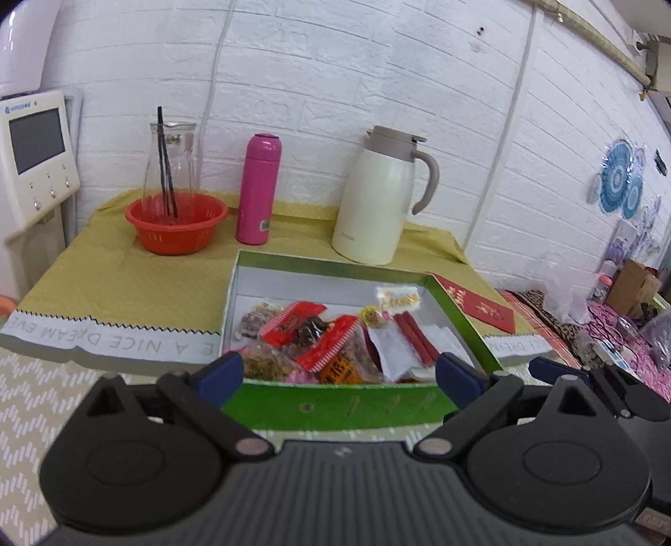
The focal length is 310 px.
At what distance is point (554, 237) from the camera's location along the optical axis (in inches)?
34.34

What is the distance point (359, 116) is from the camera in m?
0.562

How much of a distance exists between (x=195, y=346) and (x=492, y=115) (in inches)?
29.86

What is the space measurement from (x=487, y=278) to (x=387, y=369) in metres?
0.718

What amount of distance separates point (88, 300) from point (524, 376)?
2.014ft

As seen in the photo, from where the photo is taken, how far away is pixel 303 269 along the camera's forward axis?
40.2 centimetres

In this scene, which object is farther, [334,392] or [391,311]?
[391,311]

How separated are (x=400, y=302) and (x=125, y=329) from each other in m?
0.317

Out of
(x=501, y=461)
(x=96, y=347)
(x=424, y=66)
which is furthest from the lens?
(x=424, y=66)

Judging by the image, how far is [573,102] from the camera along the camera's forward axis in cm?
62.6

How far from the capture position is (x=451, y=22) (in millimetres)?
476

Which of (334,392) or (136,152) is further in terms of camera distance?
(136,152)

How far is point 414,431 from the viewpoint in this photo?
0.921 feet

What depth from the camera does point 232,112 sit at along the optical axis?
19.58 inches

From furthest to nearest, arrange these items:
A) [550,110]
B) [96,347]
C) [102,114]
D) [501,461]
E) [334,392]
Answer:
[550,110] → [102,114] → [96,347] → [334,392] → [501,461]

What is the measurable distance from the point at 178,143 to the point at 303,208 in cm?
29.4

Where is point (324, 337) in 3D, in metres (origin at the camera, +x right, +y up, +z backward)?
(-0.019, -0.053, -0.279)

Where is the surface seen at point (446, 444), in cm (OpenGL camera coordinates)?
(2.2, -3.7, -6.0)

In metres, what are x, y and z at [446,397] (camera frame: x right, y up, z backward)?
(0.094, -0.111, -0.268)

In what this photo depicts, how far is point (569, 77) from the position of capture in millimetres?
582

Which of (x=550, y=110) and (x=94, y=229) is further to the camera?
(x=550, y=110)

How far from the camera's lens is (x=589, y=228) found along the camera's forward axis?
2.972ft

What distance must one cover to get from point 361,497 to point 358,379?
8.33 inches
